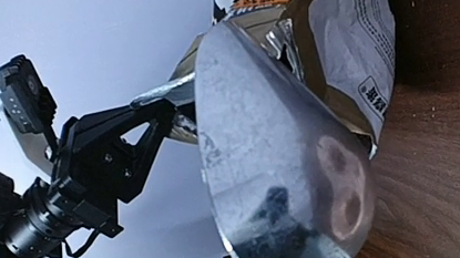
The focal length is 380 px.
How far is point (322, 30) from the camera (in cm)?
23.5
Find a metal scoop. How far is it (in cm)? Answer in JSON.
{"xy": [287, 172], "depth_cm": 8.5}
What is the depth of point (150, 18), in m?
0.664
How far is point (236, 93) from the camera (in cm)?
9.7
